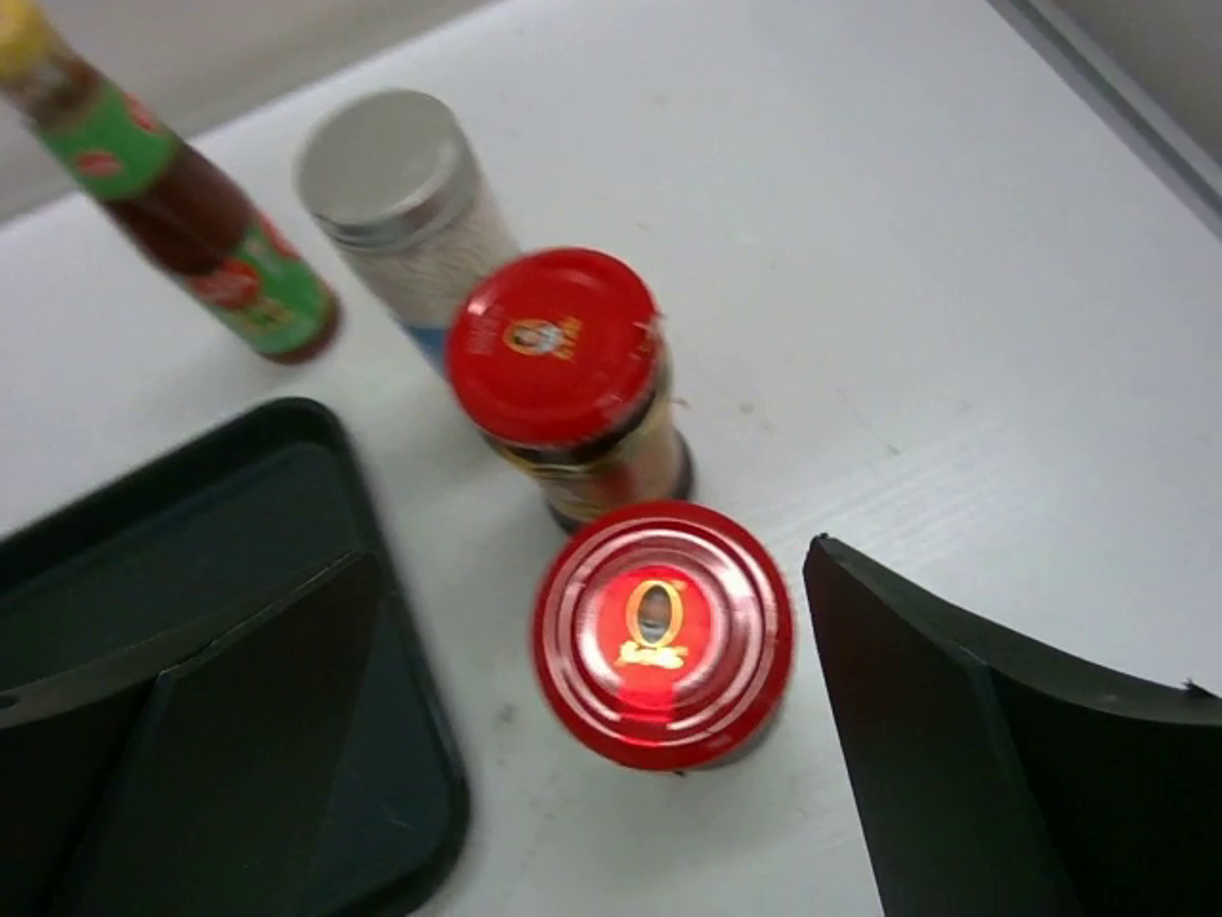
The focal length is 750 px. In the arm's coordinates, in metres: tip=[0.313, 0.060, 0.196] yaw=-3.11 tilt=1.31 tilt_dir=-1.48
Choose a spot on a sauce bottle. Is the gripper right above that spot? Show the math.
Sauce bottle: pixel (176, 205)
Spot straight below the gripper: (632, 613)
Gap right in the image ~ -0.188 m
Gap up in the image ~ 0.181 m
Image right, in the arm's axes = (cos(yaw), sin(yaw)) = (cos(-3.11), sin(-3.11)) = (-1.000, -0.032)
Image up, in the arm's axes = (-sin(yaw), cos(yaw)) = (0.032, -1.000)
Move = gap right * image right + gap up * image up = -0.188 * (-1.000, -0.032) + 0.181 * (0.032, -1.000) = (0.194, -0.175) m
New position = tip + move = (0.313, 0.060) + (0.194, -0.175) = (0.507, -0.115) m
Distance to move = sqrt(0.194**2 + (-0.175)**2) = 0.261 m
Lined up (within 0.02 m)? 0.261 >= 0.02, so no
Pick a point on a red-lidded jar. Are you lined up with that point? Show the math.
Red-lidded jar: pixel (663, 616)
Spot straight below the gripper: (632, 613)
Gap right in the image ~ 0.008 m
Gap up in the image ~ -0.001 m
Image right, in the arm's axes = (cos(yaw), sin(yaw)) = (cos(-3.11), sin(-3.11)) = (-1.000, -0.032)
Image up, in the arm's axes = (-sin(yaw), cos(yaw)) = (0.032, -1.000)
Move = gap right * image right + gap up * image up = 0.008 * (-1.000, -0.032) + (-0.001) * (0.032, -1.000) = (-0.008, 0.001) m
New position = tip + move = (0.313, 0.060) + (-0.008, 0.001) = (0.305, 0.061) m
Distance to move = sqrt((-0.008)**2 + 0.001**2) = 0.008 m
Lined up (within 0.02 m)? 0.008 < 0.02, so yes
